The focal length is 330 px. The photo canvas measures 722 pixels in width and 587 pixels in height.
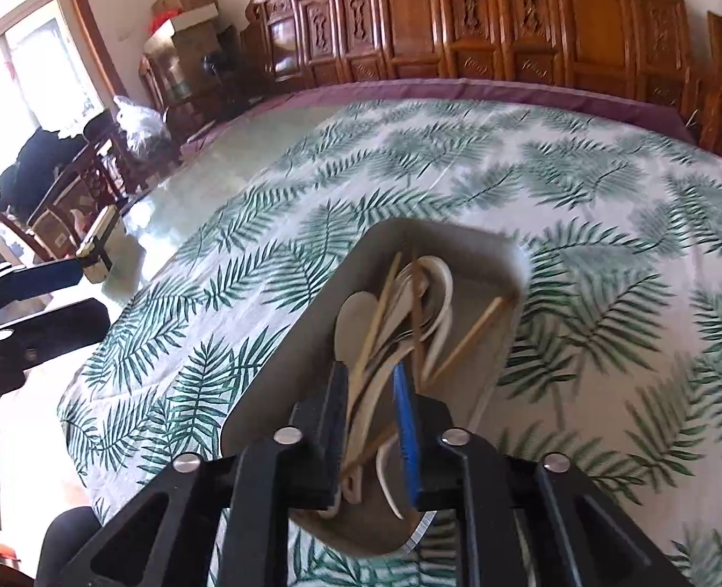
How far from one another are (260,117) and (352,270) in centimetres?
78.3

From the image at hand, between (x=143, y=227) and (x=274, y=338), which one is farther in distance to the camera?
(x=143, y=227)

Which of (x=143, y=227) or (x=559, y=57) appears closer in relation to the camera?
(x=143, y=227)

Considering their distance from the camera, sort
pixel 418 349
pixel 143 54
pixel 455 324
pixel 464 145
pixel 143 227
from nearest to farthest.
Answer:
pixel 418 349 < pixel 455 324 < pixel 464 145 < pixel 143 227 < pixel 143 54

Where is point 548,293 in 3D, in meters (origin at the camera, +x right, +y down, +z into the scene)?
(0.144, 0.000, 0.225)

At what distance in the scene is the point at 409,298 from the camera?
0.739 feet

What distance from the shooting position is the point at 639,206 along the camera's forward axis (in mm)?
252

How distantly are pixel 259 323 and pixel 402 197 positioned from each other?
20.2cm

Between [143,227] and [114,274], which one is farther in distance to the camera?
[143,227]

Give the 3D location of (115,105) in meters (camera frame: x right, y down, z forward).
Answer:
(-1.444, -1.091, 1.294)

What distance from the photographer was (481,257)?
0.22 m

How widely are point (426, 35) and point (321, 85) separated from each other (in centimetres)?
57.6

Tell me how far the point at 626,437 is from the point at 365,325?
7.68 inches

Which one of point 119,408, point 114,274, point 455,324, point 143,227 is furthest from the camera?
point 143,227

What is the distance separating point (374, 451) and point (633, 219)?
321 millimetres

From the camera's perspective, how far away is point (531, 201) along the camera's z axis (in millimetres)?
297

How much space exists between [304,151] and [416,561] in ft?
1.81

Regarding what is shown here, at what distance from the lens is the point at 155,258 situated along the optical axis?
1.397 ft

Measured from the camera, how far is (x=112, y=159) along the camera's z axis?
3.801 feet

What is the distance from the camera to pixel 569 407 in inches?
6.59

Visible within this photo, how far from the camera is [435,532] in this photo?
14.5 centimetres

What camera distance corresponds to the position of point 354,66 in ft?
3.88

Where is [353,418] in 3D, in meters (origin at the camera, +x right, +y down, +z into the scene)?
(-0.005, 0.074, 0.187)
